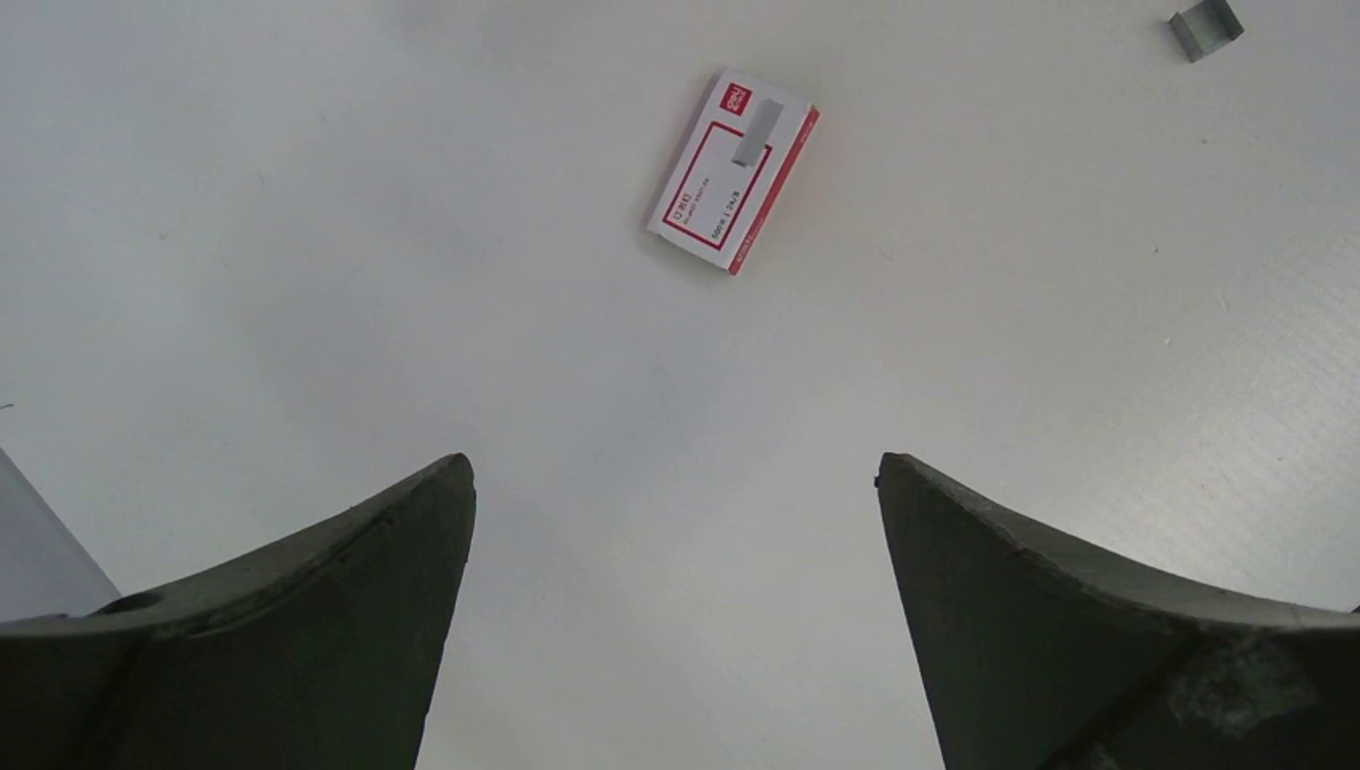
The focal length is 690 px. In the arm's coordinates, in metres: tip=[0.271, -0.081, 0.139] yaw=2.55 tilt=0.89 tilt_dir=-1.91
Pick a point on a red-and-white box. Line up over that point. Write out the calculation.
Red-and-white box: at (752, 129)
Going straight down, the gripper lands at: (779, 425)
Gap right in the image ≈ -0.008 m
Gap up in the image ≈ 0.112 m
Image right, in the arm's axes = (cos(yaw), sin(yaw)) = (cos(2.55), sin(2.55)) = (-0.830, 0.558)
Image up, in the arm's axes = (-sin(yaw), cos(yaw)) = (-0.558, -0.830)
Move = gap right · image right + gap up · image up = -0.008 · (-0.830, 0.558) + 0.112 · (-0.558, -0.830) = (-0.056, -0.097) m
Target = tip + move = (0.271, -0.081) + (-0.056, -0.097) = (0.215, -0.178) m
Length of the move = √((-0.056)² + (-0.097)²) = 0.112 m
Lined up already (within 0.02 m)? 0.112 ≥ 0.02, so no
